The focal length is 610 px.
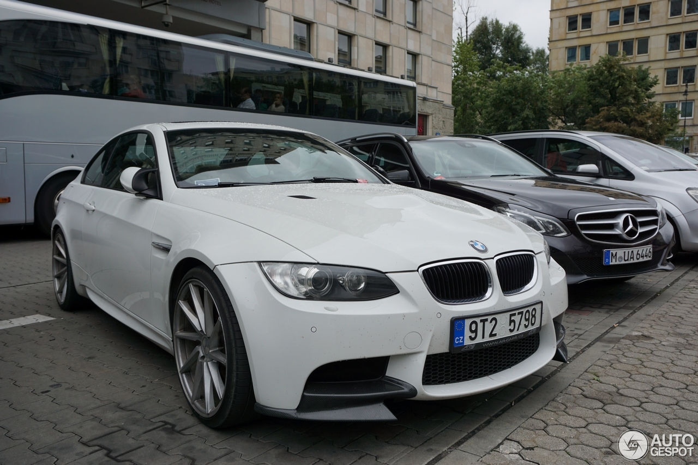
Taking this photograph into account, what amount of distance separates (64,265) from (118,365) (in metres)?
1.68

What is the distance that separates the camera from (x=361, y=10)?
28234mm

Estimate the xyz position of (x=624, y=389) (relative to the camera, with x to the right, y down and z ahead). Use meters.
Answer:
(1.47, 0.84, 3.27)

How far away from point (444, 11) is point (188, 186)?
1336 inches

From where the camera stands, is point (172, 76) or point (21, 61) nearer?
point (21, 61)

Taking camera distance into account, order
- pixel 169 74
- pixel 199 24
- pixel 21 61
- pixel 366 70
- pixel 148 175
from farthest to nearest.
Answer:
pixel 366 70 → pixel 199 24 → pixel 169 74 → pixel 21 61 → pixel 148 175

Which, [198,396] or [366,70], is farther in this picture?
[366,70]

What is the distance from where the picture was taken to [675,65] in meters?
66.6

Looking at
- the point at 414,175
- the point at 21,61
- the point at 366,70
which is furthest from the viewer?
the point at 366,70

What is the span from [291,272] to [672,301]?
4.28m

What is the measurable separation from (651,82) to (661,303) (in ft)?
127

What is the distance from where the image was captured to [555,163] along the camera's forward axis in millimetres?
7945

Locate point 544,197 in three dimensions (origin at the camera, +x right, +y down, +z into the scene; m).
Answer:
(1.68, -0.30, 5.27)

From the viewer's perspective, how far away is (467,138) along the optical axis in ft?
23.7

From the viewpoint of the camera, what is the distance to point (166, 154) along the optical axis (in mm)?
3738

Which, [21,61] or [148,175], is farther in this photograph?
[21,61]

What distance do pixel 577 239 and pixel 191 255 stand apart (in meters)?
3.30

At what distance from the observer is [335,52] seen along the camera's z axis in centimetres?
2697

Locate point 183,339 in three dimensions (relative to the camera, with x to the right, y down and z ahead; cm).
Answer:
(-84, 54, 311)

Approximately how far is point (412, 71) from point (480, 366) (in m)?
31.0

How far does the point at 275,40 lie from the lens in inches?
931

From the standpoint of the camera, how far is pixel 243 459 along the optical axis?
2.53 m

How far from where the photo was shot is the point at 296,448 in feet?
8.62
